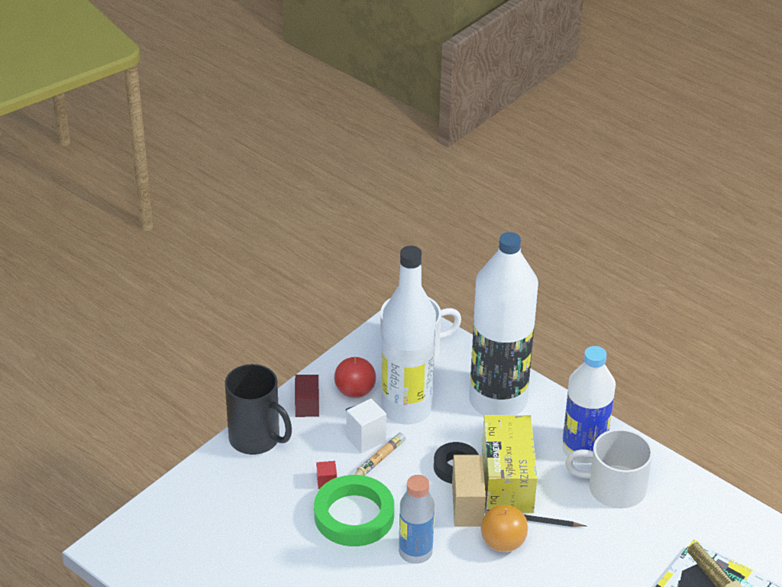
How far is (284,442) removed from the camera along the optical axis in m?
2.575

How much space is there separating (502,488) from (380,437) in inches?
8.59

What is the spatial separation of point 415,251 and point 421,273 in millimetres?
1356

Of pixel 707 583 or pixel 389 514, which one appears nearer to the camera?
pixel 707 583

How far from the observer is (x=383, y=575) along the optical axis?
95.79 inches

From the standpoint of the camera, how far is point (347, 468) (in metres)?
2.580

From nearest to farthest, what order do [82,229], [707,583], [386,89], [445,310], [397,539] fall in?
1. [707,583]
2. [397,539]
3. [445,310]
4. [82,229]
5. [386,89]

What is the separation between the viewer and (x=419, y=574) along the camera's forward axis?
2.435 meters

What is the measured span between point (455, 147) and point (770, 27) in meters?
0.976

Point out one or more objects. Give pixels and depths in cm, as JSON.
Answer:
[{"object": "mug", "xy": [616, 468], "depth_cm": 258.2}]

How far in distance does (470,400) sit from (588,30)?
6.844ft

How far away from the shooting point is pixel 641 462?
2.556 meters

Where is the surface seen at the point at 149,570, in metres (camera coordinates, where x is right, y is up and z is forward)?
(-0.329, -0.377, 2.434)

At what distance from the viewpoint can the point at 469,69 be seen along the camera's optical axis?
13.386 ft

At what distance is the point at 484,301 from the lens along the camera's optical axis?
252.4cm

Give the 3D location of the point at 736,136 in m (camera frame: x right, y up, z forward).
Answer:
(0.816, 0.370, 4.220)

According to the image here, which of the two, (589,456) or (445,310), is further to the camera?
(445,310)

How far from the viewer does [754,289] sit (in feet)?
12.497
